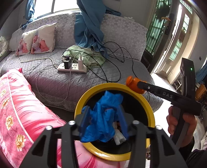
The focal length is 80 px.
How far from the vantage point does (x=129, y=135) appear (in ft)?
0.207

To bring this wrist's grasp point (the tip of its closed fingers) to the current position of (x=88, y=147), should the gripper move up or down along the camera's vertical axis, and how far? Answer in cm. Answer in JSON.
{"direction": "down", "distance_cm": 10.8}

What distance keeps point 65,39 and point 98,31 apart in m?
0.423

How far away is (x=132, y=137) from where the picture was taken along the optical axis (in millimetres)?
62

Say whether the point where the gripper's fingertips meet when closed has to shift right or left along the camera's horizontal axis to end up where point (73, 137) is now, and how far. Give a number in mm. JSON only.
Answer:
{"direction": "left", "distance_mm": 28}

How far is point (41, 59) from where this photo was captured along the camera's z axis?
54.6 cm

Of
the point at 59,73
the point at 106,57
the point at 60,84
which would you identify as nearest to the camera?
the point at 60,84

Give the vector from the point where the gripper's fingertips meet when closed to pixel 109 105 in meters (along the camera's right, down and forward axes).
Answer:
(0.010, -0.006, 0.002)

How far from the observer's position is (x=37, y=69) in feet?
1.394

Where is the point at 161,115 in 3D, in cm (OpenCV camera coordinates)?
(78.4, 36.3, 81.4)

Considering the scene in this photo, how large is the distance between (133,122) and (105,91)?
228 millimetres

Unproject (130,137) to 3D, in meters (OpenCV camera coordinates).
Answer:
(0.026, 0.047, 0.062)

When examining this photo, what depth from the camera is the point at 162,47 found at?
641 mm

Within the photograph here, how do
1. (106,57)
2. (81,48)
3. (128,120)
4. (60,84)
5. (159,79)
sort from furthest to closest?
(159,79) → (106,57) → (81,48) → (60,84) → (128,120)

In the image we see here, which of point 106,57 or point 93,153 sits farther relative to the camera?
point 106,57

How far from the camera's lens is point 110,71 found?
547 millimetres

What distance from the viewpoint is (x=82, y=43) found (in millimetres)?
600

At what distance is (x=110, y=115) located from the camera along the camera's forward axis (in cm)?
12.0

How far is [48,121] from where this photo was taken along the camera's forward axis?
0.603ft

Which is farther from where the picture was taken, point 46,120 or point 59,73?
point 59,73

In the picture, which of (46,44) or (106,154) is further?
(46,44)

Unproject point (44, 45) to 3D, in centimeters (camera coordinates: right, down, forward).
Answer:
(-66.3, -47.5, 60.8)

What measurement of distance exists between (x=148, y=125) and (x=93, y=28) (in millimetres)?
813

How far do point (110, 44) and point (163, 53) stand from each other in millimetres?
623

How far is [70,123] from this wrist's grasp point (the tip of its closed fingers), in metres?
0.066

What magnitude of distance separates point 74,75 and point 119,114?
0.409 metres

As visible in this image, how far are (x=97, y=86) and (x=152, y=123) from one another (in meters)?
0.246
